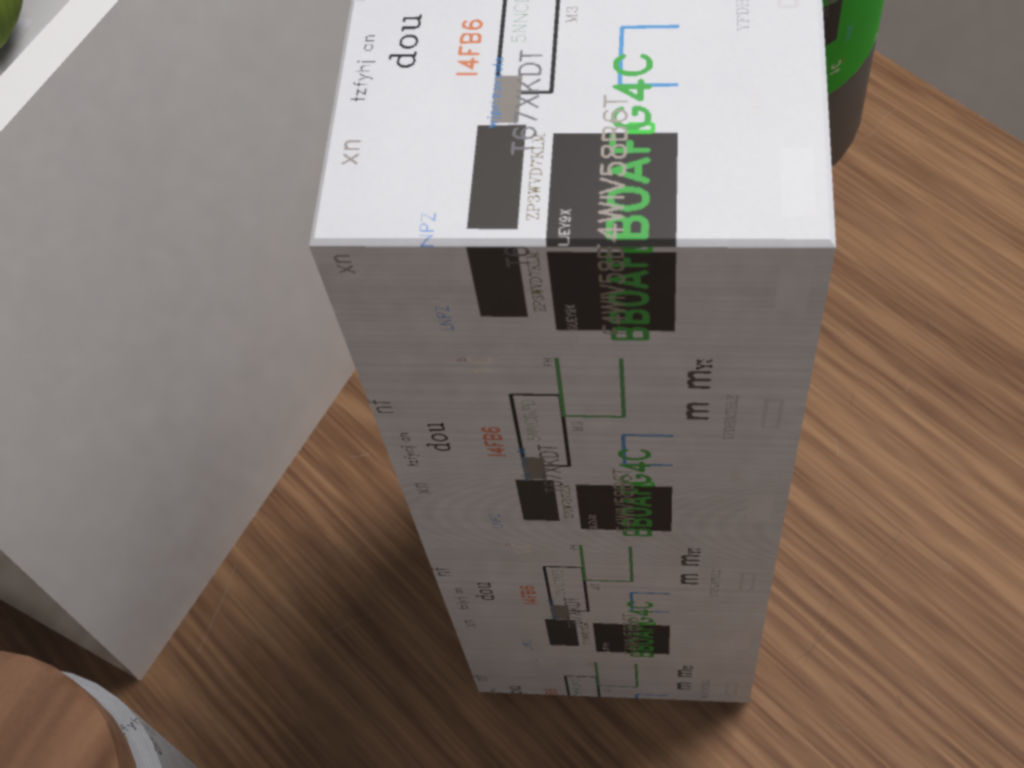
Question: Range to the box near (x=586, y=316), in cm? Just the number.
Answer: 20

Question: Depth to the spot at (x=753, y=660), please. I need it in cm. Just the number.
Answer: 32

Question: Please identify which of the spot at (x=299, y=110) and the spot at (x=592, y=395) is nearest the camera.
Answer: spot at (x=592, y=395)

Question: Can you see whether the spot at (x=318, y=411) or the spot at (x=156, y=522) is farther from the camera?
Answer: spot at (x=318, y=411)

